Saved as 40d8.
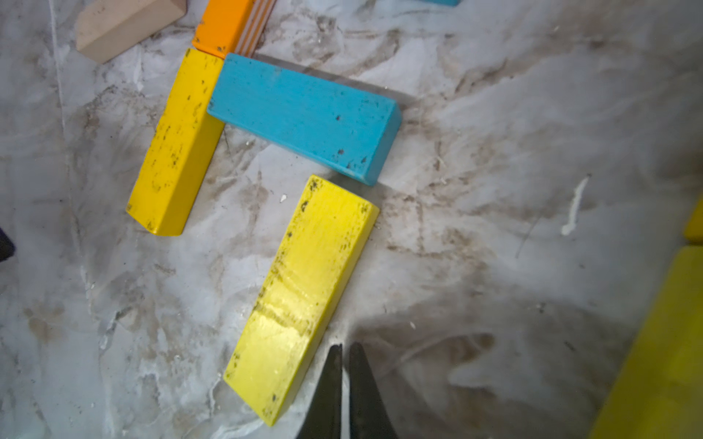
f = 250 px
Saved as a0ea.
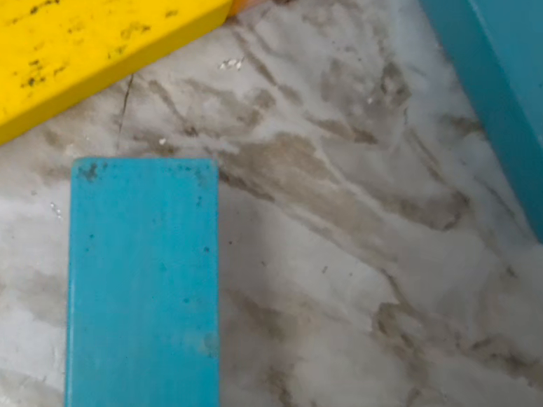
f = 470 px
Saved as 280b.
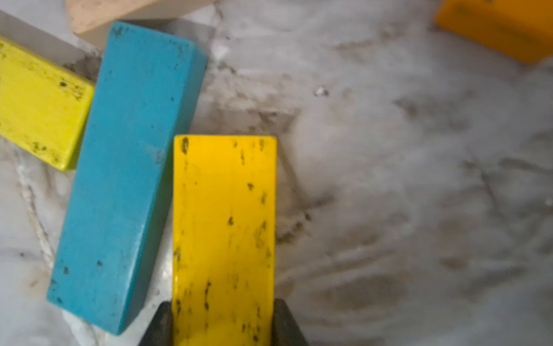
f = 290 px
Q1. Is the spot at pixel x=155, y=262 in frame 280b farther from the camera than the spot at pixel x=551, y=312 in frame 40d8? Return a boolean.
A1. True

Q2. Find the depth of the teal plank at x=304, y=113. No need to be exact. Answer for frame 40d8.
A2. 10 cm.

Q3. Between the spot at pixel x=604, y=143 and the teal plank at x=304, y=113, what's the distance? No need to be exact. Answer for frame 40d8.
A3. 10 cm.

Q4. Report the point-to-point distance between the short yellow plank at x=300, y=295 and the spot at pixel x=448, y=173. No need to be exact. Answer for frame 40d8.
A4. 7 cm.

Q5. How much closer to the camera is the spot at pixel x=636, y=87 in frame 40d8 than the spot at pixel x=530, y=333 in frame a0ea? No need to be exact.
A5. 8 cm.

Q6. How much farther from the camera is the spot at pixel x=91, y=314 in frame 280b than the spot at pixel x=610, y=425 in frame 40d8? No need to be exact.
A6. 2 cm.

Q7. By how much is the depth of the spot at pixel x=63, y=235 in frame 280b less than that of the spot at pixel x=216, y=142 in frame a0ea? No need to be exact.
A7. 4 cm.

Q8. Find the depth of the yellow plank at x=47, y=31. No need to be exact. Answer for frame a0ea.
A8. 11 cm.

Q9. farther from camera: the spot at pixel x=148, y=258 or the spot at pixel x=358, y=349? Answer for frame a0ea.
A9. The spot at pixel x=358, y=349.

